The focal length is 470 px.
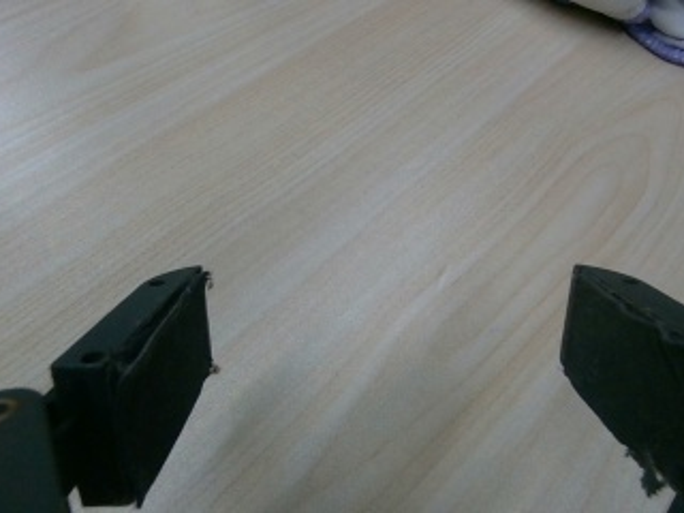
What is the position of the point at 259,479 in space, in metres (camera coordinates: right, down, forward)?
(-0.020, 0.054, 0.112)

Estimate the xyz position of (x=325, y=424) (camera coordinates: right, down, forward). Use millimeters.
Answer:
(-4, 43, 119)

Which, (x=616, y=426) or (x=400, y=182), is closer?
(x=616, y=426)

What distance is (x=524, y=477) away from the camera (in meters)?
0.114

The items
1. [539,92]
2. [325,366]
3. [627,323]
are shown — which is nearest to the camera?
[627,323]

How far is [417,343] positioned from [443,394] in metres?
0.016

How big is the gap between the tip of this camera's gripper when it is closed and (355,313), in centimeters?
2.5

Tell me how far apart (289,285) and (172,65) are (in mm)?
113

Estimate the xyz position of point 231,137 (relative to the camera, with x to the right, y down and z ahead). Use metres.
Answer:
(-0.040, -0.043, 0.169)

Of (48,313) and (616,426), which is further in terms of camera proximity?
(48,313)

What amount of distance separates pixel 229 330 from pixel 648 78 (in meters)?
0.204

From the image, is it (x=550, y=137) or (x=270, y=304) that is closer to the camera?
(x=270, y=304)

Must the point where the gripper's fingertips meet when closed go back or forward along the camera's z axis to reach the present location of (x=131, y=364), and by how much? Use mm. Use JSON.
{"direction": "back", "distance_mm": 47}

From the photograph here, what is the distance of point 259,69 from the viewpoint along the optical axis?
7.47 inches

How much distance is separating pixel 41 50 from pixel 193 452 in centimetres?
17.5

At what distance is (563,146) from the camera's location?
175mm

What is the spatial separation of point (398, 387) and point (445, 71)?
13.6cm

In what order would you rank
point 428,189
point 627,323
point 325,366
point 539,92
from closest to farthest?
point 627,323 → point 325,366 → point 428,189 → point 539,92

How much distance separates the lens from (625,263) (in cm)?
14.8

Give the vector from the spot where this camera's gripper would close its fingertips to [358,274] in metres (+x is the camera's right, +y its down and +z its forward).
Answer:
(-0.007, -0.002, 0.029)

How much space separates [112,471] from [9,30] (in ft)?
0.691

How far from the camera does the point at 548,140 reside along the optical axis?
176 millimetres

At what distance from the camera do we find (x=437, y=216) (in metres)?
0.155

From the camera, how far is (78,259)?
0.462ft

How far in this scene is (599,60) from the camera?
0.667 ft

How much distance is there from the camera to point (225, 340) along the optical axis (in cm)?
12.9

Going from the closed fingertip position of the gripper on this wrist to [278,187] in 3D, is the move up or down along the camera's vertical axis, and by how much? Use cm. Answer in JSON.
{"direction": "up", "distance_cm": 3.1}
